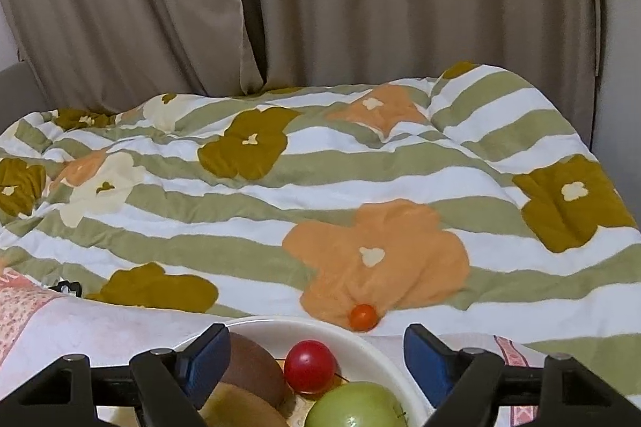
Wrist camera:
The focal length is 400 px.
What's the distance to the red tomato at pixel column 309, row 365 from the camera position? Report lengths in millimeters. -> About 235 mm
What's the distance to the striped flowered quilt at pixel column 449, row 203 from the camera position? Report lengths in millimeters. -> About 621 mm
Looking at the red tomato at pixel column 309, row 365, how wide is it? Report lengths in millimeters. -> About 32 mm
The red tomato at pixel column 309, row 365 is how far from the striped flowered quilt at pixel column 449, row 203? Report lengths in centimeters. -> About 46.5 cm
